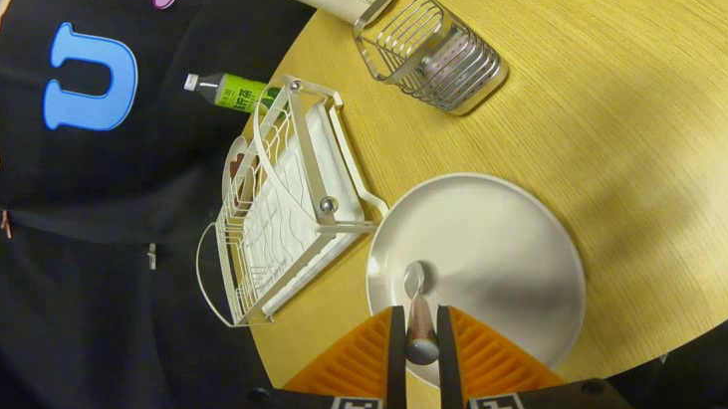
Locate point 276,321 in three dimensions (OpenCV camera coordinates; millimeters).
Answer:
(-171, 251, 562)

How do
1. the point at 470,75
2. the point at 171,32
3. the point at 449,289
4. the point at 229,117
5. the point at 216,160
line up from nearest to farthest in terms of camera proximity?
1. the point at 470,75
2. the point at 449,289
3. the point at 171,32
4. the point at 229,117
5. the point at 216,160

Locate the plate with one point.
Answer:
[497, 257]

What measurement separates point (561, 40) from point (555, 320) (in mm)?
235

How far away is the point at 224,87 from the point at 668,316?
614 millimetres

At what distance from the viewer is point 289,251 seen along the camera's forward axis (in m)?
0.489

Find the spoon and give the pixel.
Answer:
(419, 309)

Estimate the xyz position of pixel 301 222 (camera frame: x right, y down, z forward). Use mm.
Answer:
(-90, 30, 460)

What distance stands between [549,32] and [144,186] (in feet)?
3.842

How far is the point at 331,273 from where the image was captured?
0.402 meters

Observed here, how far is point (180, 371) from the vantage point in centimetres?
88.8

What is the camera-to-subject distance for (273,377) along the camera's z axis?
622 mm

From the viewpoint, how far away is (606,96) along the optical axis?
158 mm

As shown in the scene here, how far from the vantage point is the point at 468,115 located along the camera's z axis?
25.1 centimetres

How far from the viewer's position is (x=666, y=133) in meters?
0.126

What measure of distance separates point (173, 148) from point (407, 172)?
0.847 metres

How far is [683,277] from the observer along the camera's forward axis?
0.365 feet

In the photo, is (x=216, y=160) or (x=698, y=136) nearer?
(x=698, y=136)

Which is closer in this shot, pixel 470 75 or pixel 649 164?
pixel 649 164
